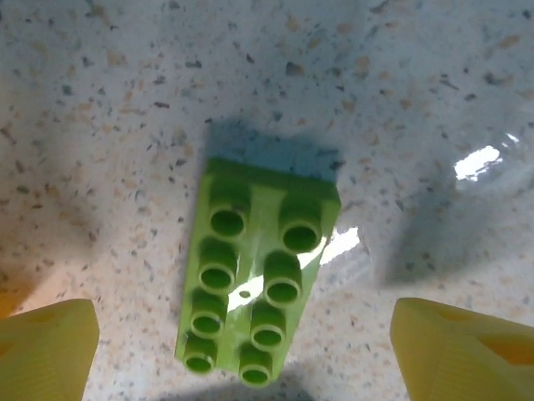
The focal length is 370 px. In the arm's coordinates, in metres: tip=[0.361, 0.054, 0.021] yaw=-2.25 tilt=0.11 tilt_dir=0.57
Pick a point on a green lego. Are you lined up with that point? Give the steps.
Green lego: at (264, 221)
Spot straight below the gripper: (243, 311)
Error right in the picture ≈ 0.005 m
Error up in the picture ≈ 0.027 m
Picture right, in the arm's axes = (cos(yaw), sin(yaw)) = (cos(-2.25), sin(-2.25)) = (-0.628, -0.778)
Picture up, in the arm's axes = (-sin(yaw), cos(yaw)) = (0.778, -0.628)
Move = error right * picture right + error up * picture up = 0.005 * (-0.628, -0.778) + 0.027 * (0.778, -0.628) = (0.018, -0.021) m
New position = tip + move = (0.361, 0.054) + (0.018, -0.021) = (0.379, 0.033) m
Length of the move = sqrt(0.018^2 + (-0.021)^2) = 0.028 m
Lined up (within 0.02 m)? 0.028 >= 0.02, so no
